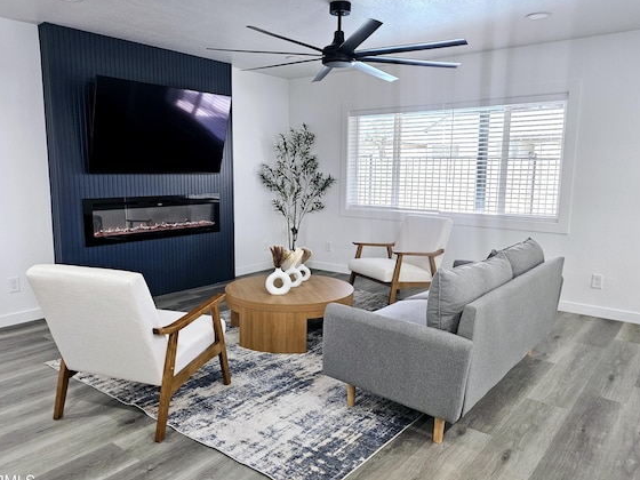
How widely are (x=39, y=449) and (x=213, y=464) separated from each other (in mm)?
876

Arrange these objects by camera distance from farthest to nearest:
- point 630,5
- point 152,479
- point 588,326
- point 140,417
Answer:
point 588,326 → point 630,5 → point 140,417 → point 152,479

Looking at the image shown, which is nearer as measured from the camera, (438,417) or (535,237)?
(438,417)

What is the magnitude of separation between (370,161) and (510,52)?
6.50ft

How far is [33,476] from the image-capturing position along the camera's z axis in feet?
6.98

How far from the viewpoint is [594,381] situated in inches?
126

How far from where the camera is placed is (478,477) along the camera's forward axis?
218cm

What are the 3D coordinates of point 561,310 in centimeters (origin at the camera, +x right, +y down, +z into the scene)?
(235, 68, 475)

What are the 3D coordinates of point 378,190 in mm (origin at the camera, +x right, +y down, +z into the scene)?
(735, -625, 6029)

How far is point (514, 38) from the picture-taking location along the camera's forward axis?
4.42 metres

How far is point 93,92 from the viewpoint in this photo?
14.1 feet

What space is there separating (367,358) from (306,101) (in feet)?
14.9

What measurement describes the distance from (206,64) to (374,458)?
4510 millimetres

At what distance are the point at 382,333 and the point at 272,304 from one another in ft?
3.84

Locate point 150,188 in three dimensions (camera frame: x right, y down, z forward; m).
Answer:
(-1.76, -0.54, 4.93)

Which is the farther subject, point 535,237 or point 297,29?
point 535,237

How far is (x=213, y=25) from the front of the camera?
402cm

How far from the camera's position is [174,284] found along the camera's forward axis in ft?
17.3

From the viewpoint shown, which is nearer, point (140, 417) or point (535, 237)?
point (140, 417)

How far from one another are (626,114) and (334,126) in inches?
125

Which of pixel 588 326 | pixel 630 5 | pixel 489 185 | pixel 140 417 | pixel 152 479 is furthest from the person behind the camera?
pixel 489 185

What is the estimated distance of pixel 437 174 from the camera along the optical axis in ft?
18.1

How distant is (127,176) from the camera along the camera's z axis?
4.70 metres
